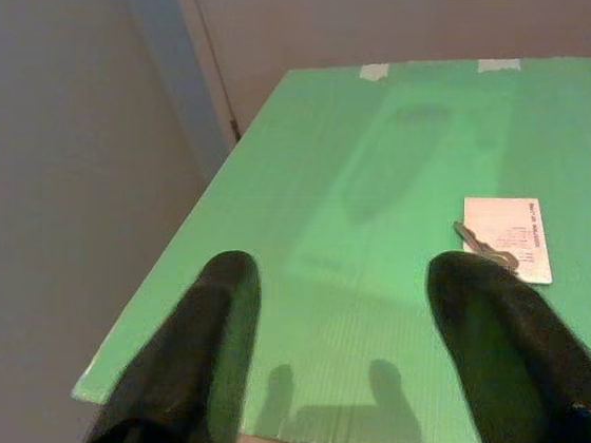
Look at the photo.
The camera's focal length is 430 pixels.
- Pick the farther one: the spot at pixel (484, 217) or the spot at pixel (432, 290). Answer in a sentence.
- Depth comparison of the spot at pixel (484, 217) and the spot at pixel (432, 290): the farther is the spot at pixel (484, 217).
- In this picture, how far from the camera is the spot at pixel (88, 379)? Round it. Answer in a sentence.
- Seen from the camera, the spot at pixel (88, 379) lies at a depth of 0.26 m.
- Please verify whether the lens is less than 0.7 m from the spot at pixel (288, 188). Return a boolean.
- true
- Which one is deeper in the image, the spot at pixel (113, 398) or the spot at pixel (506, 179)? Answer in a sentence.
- Between the spot at pixel (113, 398) and the spot at pixel (506, 179), the one that lies farther from the camera is the spot at pixel (506, 179).
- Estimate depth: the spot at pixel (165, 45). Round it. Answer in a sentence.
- From the viewpoint of this photo, the spot at pixel (165, 45) is 0.94 m away.
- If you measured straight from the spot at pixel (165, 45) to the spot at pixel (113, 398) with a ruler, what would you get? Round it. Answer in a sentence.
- The distance separating the spot at pixel (165, 45) and the spot at pixel (113, 398) is roughly 1.00 m.
